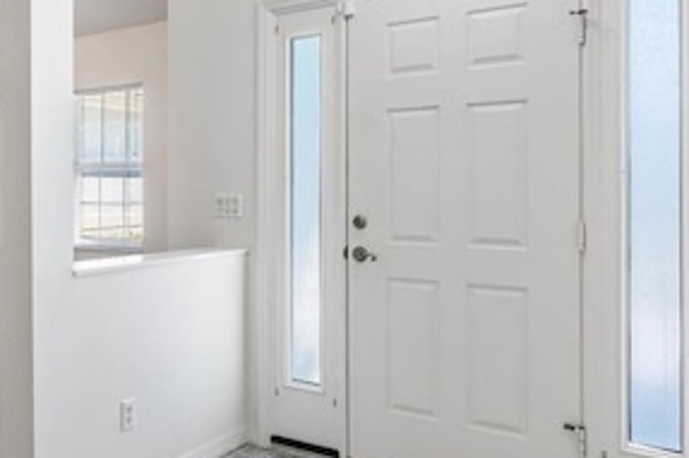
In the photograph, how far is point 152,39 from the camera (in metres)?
5.34

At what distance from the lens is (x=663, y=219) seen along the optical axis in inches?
109

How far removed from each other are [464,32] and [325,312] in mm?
1388

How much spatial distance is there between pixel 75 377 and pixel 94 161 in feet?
12.0

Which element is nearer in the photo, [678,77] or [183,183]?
[678,77]

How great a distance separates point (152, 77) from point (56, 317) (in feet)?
11.1

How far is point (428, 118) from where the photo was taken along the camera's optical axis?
10.2ft

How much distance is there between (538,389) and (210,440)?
4.73ft

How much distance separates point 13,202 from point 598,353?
2227 mm

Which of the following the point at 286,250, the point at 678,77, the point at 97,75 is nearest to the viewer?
the point at 678,77

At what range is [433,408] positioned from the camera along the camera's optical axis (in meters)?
3.17

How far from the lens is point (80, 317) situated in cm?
250

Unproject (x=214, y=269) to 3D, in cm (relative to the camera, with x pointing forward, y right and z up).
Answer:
(323, -62, -19)

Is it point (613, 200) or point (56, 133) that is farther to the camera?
point (613, 200)

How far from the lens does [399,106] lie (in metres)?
3.14

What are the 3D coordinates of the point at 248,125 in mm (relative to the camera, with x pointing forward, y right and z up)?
(3377, -483, 509)

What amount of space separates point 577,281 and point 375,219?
84 cm

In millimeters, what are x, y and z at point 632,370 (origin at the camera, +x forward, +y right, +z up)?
(2847, 1016, -511)

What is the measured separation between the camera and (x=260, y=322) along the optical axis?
3.44 meters

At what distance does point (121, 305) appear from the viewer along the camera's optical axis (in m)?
2.70

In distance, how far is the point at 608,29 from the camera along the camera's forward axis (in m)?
2.79

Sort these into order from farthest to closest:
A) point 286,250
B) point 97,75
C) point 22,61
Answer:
point 97,75
point 286,250
point 22,61
